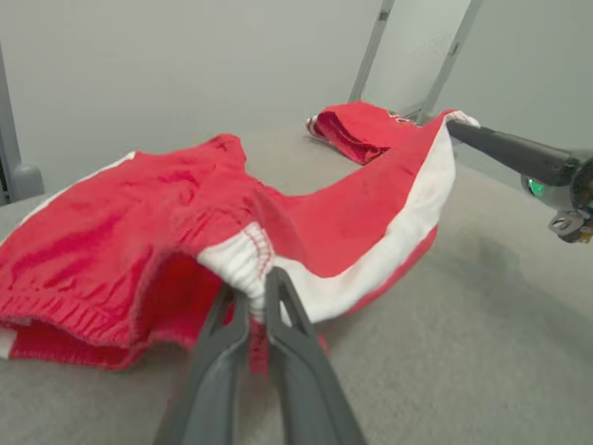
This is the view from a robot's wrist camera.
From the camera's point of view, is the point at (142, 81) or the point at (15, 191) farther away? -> the point at (142, 81)
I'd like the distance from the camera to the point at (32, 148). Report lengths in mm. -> around 526 millimeters
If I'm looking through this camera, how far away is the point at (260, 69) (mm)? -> around 828 millimeters
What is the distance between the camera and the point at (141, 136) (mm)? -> around 679 millimeters
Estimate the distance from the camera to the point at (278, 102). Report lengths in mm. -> around 944 millimeters
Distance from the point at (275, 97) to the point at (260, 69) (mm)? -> around 107 millimeters
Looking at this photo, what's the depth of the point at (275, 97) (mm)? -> around 928 millimeters
